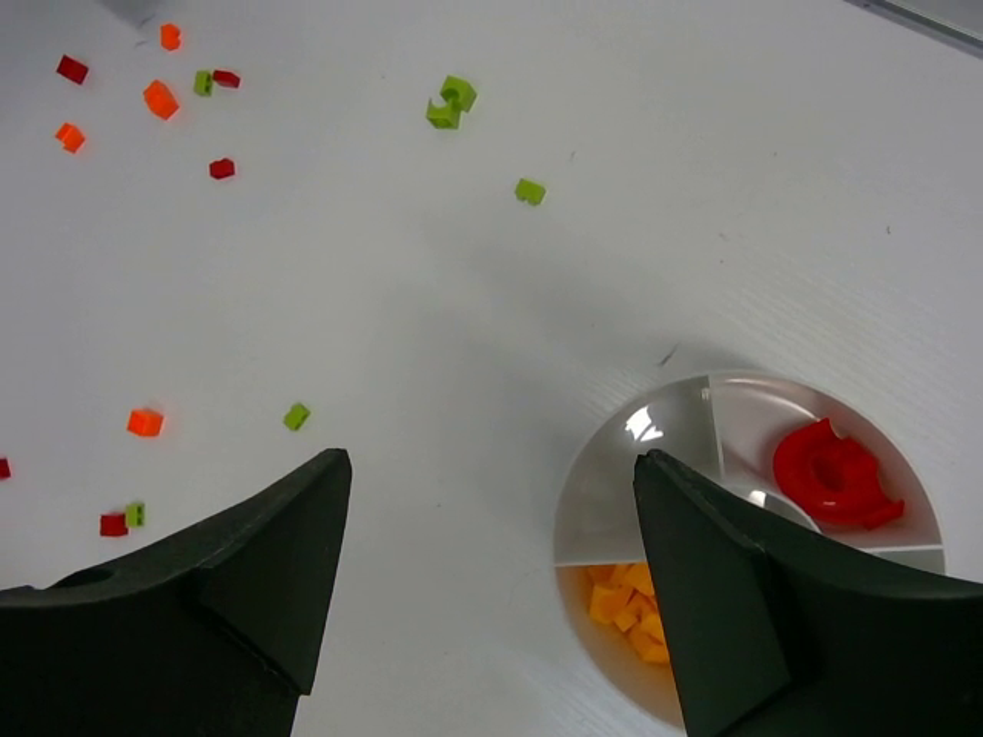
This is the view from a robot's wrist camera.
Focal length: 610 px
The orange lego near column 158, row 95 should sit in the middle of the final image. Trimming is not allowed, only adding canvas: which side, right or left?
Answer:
left
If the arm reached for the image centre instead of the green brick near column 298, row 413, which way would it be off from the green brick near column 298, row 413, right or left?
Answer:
right
